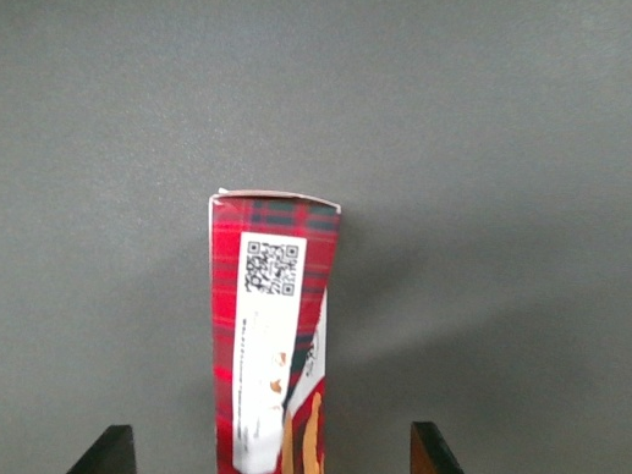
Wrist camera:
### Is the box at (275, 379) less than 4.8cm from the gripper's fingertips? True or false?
True.

